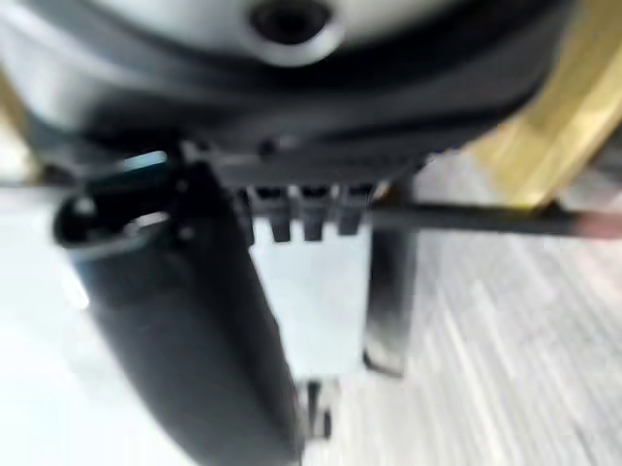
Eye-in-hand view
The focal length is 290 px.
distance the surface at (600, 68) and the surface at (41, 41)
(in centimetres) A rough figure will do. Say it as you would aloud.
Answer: Thirty-one centimetres.
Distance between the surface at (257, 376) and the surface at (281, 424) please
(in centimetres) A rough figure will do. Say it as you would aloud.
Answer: Two centimetres.
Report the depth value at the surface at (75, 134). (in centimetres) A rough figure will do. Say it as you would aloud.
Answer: Five centimetres.
